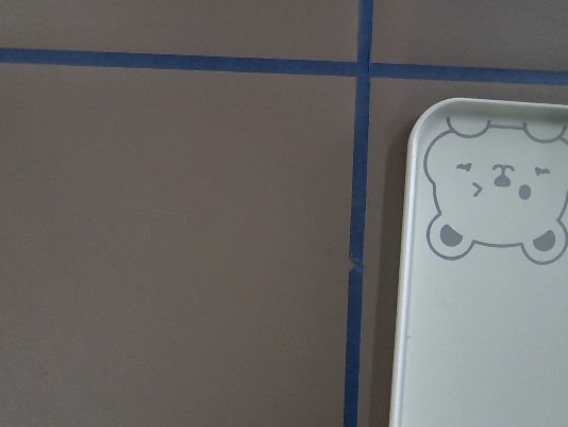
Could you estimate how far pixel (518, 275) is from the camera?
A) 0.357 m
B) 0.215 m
A)
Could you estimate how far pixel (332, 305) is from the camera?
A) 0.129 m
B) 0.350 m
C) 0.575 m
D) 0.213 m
B)
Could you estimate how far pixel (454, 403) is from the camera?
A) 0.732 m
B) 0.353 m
B)
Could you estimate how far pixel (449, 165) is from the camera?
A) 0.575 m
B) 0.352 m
B)
